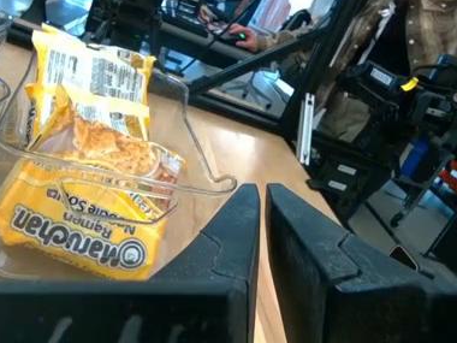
Prompt: Left or right of the claw is the yellow packet at (x=51, y=197)?
[a] left [b] right
Response: a

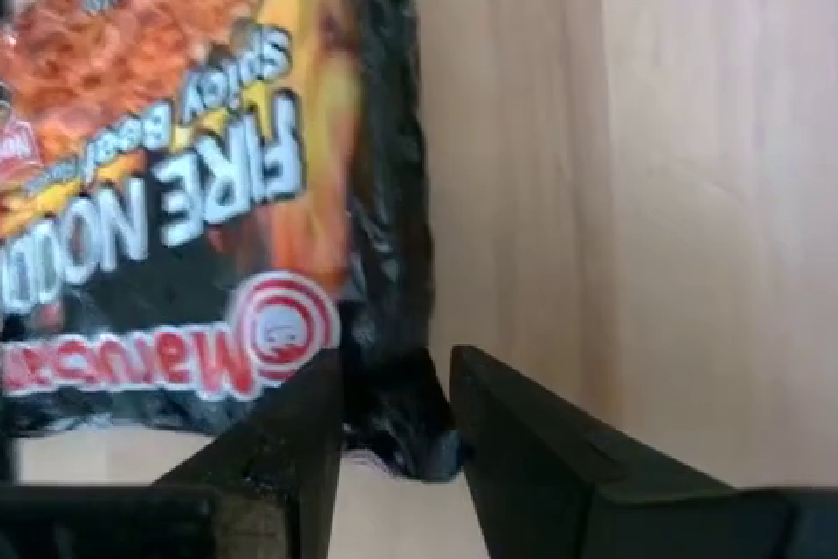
Prompt: Left or right of the claw is the black noodle packet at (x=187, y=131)?
[a] right [b] left
Response: b

